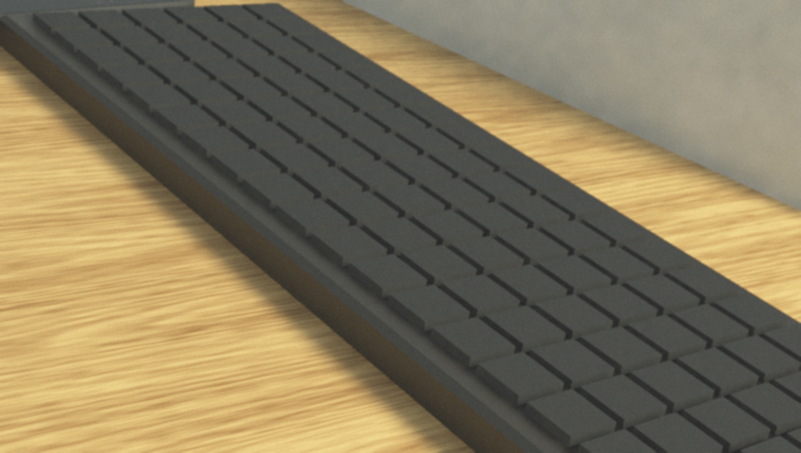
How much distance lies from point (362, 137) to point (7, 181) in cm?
12.0

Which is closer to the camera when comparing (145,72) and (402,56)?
(145,72)

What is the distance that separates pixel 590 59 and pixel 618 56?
14 millimetres

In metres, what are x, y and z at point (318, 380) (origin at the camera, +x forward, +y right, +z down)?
(0.372, -0.022, 0.041)

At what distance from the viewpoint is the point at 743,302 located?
42.3 cm

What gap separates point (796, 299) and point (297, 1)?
30.1 centimetres

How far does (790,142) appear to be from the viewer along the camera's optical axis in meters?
0.544

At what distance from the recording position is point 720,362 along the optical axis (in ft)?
1.267

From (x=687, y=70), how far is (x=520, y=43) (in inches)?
3.29

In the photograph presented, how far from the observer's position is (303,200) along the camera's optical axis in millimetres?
435

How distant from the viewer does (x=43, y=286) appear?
390 mm

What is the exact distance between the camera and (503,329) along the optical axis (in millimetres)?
381

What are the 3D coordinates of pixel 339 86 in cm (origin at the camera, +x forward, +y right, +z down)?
(52.8, -2.3, -5.3)

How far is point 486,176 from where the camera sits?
47.5 centimetres

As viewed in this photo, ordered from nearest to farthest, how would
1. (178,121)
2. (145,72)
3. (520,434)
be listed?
(520,434) < (178,121) < (145,72)

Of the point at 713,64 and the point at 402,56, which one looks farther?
the point at 402,56

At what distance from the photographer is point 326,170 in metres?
0.455

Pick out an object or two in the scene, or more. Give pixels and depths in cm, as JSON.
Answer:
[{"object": "keyboard", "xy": [428, 236], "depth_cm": 42.4}]
